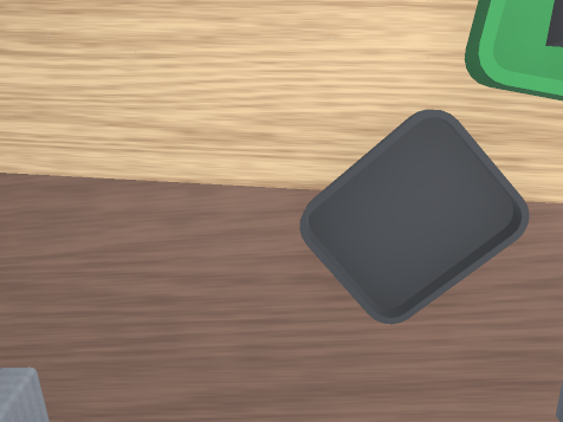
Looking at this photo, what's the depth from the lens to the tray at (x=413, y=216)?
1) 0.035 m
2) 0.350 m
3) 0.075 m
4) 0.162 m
2)

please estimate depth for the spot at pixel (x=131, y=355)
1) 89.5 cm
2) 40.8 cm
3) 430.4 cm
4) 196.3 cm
2)

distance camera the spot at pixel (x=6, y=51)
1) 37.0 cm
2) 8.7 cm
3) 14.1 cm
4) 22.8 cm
1)

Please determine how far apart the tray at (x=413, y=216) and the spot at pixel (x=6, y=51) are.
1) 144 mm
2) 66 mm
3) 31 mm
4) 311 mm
4)

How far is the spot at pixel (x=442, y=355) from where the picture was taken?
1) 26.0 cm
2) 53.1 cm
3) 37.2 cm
3)

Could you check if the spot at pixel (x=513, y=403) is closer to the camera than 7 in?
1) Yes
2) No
2)

